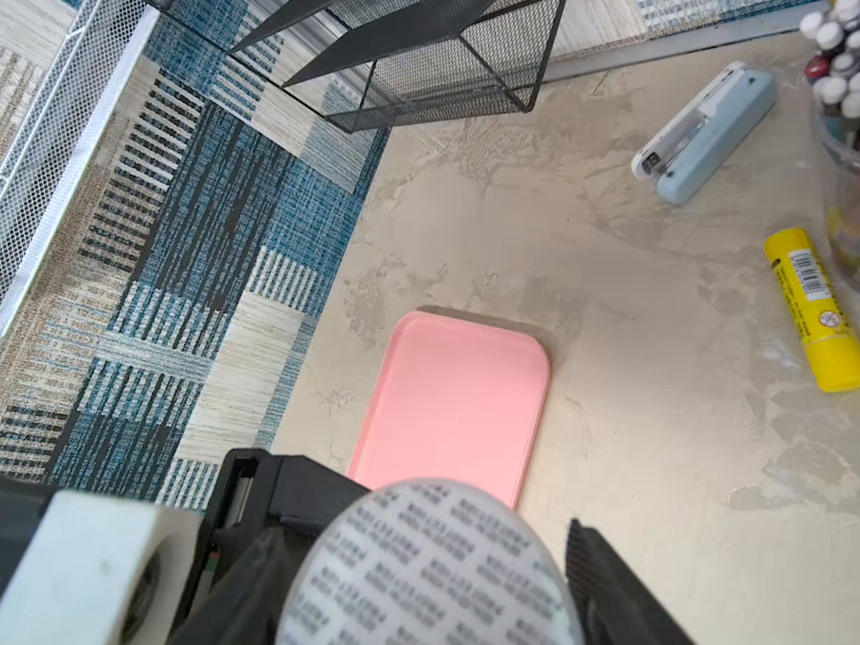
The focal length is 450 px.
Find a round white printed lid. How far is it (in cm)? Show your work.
Location: (425, 609)
Edges: (288, 593), (570, 593)
Apparent size = 570 - 288 = 282 px
Actual size ≈ 4.4 cm
Distance = focal length * actual size / apparent size = 450 * 4.4 / 282 = 7.0 cm
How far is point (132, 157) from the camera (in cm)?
57.7
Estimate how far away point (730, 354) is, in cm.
31.9
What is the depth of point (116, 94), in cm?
48.3
